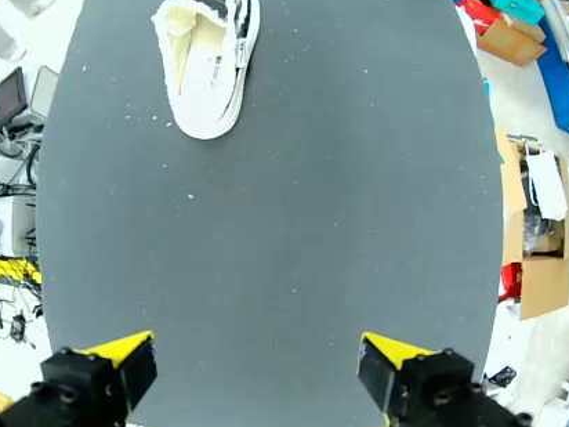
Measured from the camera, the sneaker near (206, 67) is 30.9 centimetres away.
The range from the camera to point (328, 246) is 33.2 centimetres.
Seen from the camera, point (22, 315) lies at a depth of 95.6 centimetres.
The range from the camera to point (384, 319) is 33.4 centimetres.
